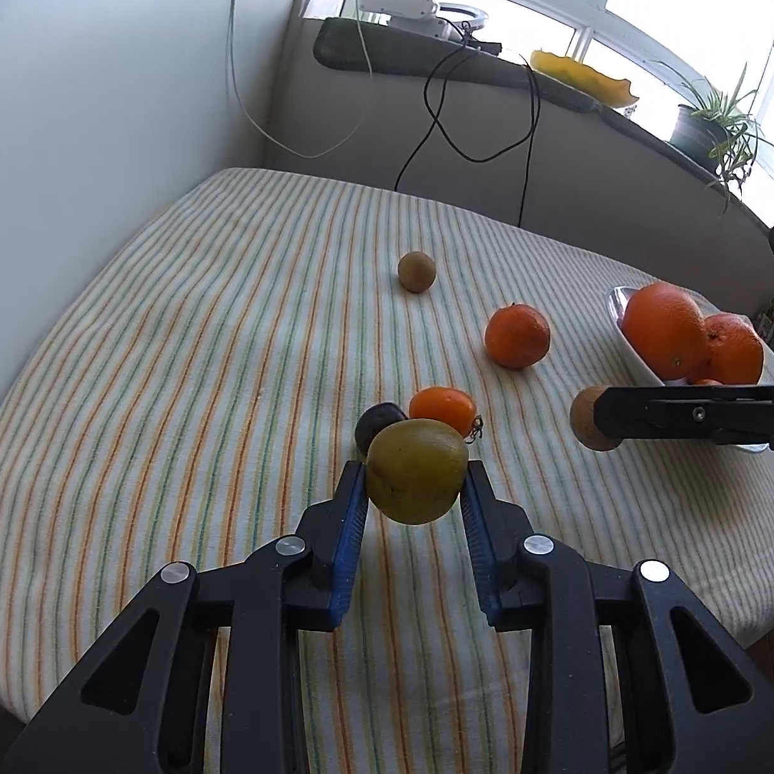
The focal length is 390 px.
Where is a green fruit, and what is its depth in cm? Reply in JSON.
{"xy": [416, 470], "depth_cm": 10.1}
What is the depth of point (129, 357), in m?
0.144
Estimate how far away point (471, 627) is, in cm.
10.9
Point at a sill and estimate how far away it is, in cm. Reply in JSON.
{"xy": [485, 66], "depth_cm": 40.5}
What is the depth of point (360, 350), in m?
0.189
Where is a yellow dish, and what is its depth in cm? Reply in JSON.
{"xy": [586, 76], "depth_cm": 43.0}
